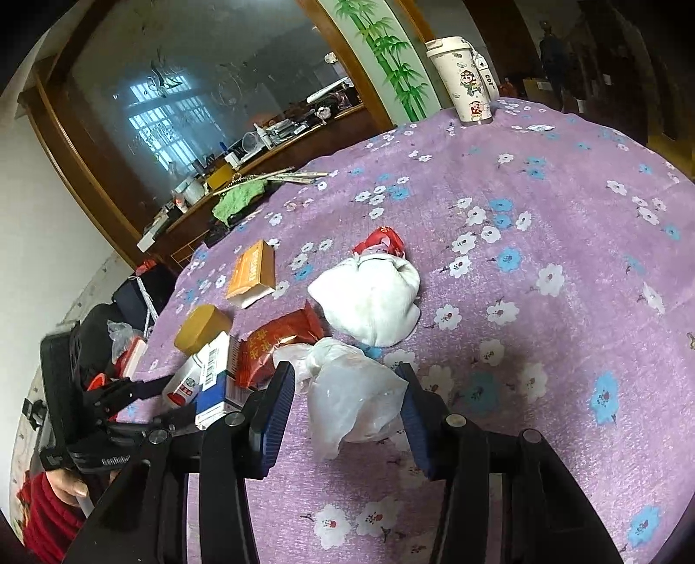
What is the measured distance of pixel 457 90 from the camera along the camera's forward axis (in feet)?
1.127

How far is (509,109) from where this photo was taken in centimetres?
36.2

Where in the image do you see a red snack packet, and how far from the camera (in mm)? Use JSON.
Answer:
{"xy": [278, 343], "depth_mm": 186}

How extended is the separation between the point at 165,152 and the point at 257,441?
4.359 ft

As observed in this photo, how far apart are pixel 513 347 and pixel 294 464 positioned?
14.9cm

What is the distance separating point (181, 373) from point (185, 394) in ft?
0.067

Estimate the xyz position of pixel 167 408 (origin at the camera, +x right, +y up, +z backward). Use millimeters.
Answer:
(-205, -127, -244)

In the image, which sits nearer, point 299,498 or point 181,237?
point 299,498

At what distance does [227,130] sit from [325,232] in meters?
0.862

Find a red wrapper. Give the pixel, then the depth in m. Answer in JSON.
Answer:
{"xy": [380, 237], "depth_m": 0.219}

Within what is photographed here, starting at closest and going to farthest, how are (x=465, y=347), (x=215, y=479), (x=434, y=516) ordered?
(x=215, y=479) < (x=434, y=516) < (x=465, y=347)

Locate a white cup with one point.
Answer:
(465,83)

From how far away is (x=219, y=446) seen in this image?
0.062 metres

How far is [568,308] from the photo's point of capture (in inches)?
4.66

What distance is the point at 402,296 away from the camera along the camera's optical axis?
158mm

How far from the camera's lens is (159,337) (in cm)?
38.6

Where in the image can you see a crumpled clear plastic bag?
(352, 391)

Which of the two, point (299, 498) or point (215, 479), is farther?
point (299, 498)

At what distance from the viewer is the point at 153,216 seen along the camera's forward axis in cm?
110.6

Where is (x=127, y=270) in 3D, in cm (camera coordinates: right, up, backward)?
(-143.5, 19.5, -133.9)

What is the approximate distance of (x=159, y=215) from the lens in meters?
0.994
